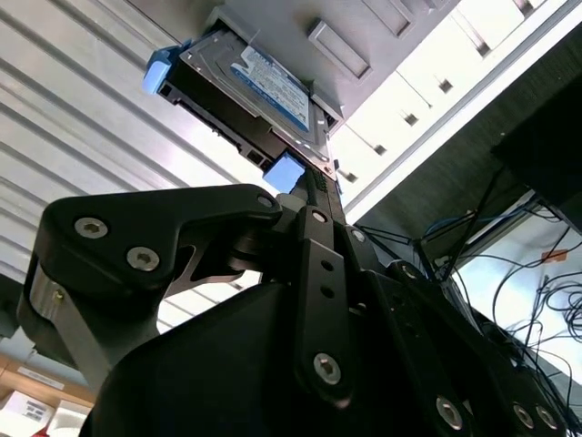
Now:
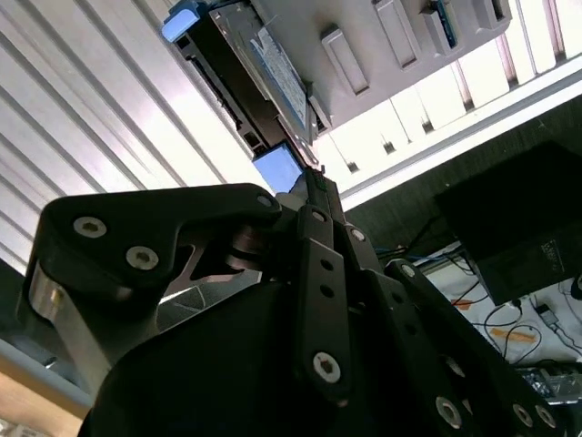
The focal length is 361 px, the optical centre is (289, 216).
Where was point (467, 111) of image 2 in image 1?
[484, 56]
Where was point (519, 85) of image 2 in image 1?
[534, 9]
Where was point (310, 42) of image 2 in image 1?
[299, 43]
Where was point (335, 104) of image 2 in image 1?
[342, 93]
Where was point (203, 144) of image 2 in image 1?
[230, 170]
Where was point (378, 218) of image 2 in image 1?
[437, 188]
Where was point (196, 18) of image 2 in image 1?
[168, 66]
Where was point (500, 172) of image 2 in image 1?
[560, 102]
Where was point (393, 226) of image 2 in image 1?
[455, 192]
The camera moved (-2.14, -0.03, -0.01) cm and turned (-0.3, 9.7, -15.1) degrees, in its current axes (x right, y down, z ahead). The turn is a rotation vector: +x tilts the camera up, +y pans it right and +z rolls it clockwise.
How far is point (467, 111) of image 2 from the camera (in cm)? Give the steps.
In image 1: (484, 56)
Lens distortion: small
With the camera's turn undone = (484, 56) rotated by (0.3, -9.7, 15.1) degrees = (443, 111)
Shift in x = 443 - 467 = -24 px
Pixels from centre = 443 - 289 = 154 px
Depth = (focal length * move right - pixels from centre * move ahead) / shift = (361 * (-2.14) - 154 * (-0.01)) / (-24) = (-772.54 - (-1.54)) / (-24) = -771 / (-24) = 32.1 cm
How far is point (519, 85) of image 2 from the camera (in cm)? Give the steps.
In image 1: (534, 9)
Lens distortion: small
With the camera's turn undone = (534, 9) rotated by (0.3, -9.7, 15.1) degrees = (494, 84)
Shift in x = 494 - 519 = -25 px
Pixels from centre = 494 - 289 = 205 px
Depth = (focal length * move right - pixels from centre * move ahead) / shift = (361 * (-2.14) - 205 * (-0.01)) / (-25) = (-772.54 - (-2.05)) / (-25) = -770.49 / (-25) = 30.8 cm
